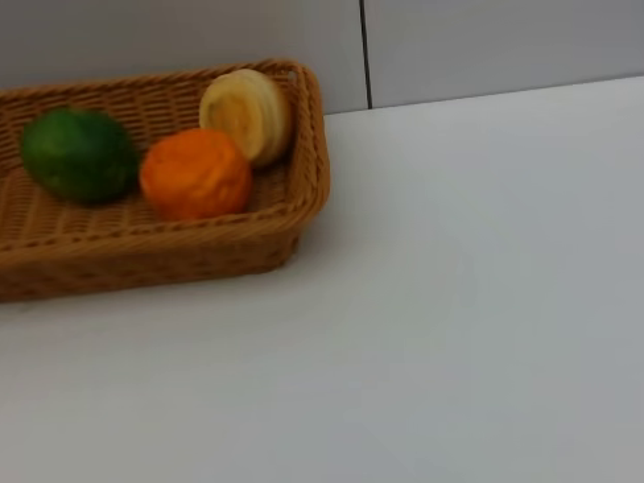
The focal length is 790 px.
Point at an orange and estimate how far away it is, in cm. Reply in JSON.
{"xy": [195, 177], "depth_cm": 52.7}
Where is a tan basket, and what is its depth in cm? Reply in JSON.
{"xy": [28, 244], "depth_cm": 48.3}
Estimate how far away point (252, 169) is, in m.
0.613
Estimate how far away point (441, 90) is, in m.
0.676
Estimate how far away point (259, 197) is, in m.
0.593
